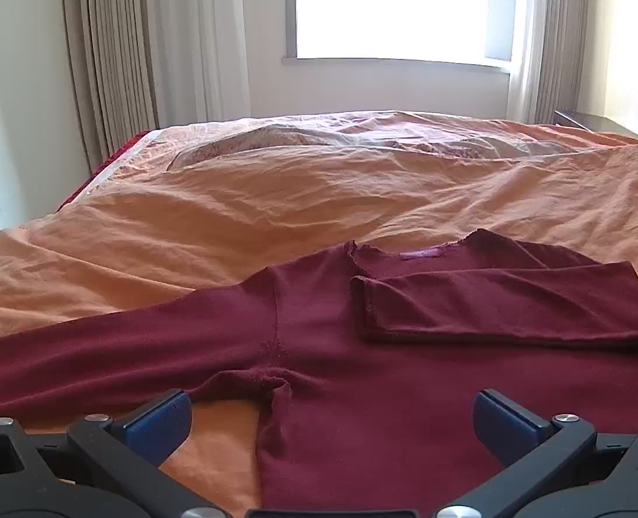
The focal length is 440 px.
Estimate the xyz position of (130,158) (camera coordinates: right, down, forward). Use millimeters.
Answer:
(-559, -303, 1189)

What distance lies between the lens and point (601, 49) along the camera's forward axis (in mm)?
2028

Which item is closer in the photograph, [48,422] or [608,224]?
[48,422]

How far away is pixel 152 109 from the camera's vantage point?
2.444 metres

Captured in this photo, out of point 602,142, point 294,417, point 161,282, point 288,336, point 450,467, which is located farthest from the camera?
point 602,142

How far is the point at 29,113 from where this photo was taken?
1.849 metres

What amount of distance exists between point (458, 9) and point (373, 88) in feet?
3.241

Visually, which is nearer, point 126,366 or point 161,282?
point 126,366

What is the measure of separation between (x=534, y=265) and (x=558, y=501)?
0.487 m

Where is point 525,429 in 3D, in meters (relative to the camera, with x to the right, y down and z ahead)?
(0.055, 0.045, 0.100)

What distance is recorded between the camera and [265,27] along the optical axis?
2330 millimetres

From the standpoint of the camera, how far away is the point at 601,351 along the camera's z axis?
36.6 centimetres

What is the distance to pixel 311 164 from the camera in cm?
62.8

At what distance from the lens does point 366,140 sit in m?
0.834

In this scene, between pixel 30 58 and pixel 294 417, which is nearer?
pixel 294 417

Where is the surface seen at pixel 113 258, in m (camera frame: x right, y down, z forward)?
(-0.246, -0.004, 0.483)

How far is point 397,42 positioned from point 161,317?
9.167ft

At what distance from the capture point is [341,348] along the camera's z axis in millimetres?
383

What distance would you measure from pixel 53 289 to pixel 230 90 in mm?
2272

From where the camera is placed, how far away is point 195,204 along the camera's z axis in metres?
0.568

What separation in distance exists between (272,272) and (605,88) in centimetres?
260.0

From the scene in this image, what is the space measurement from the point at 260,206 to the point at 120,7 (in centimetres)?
233.0

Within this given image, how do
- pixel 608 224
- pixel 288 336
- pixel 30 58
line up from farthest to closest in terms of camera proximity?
pixel 30 58, pixel 608 224, pixel 288 336
